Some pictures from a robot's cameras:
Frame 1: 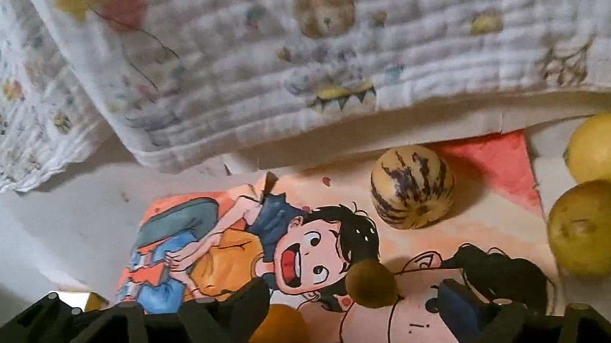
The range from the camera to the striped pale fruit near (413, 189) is 7.8 in.
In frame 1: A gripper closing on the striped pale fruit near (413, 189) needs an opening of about 2.0 in.
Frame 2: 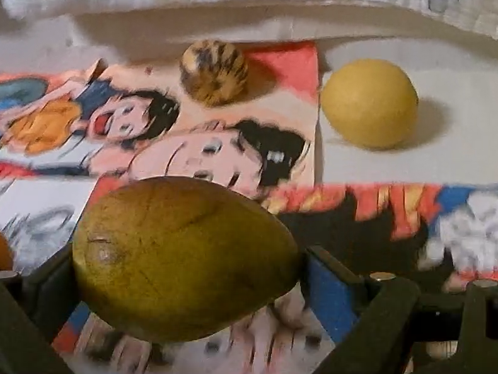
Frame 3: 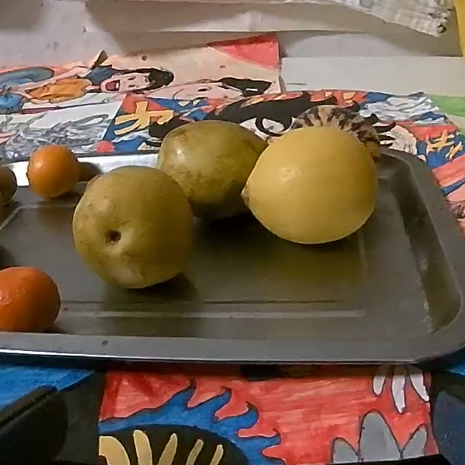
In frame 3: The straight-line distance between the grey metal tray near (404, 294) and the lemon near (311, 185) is 2.5 in.
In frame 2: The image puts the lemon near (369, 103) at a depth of 10.9 in.
